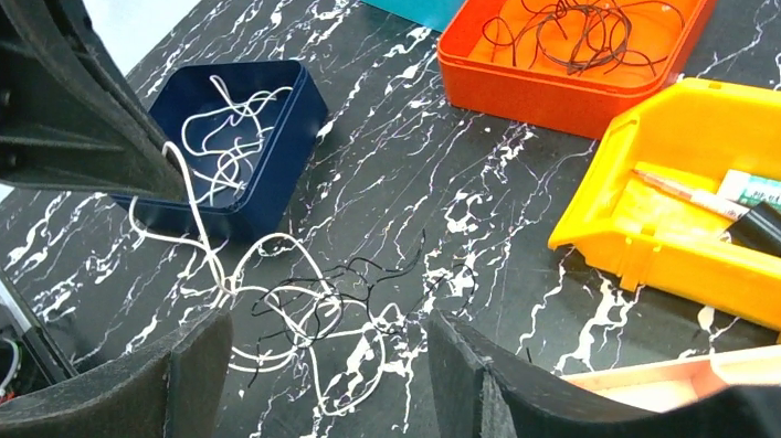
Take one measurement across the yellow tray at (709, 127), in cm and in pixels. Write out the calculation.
Physical size ~ 13.2 cm
Opposite edges: (680, 296), (752, 87)
Size in the image = sqrt((752 - 680)**2 + (296 - 87)**2) = 221 px
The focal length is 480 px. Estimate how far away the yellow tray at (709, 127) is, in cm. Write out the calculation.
Distance = focal length * physical size / size in the image = 480 * 13.2 / 221 = 28.7 cm
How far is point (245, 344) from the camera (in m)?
0.417
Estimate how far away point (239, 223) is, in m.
0.440
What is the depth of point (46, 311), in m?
0.523
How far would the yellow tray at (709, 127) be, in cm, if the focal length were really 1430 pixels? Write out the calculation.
Distance = focal length * physical size / size in the image = 1430 * 13.2 / 221 = 85.4 cm
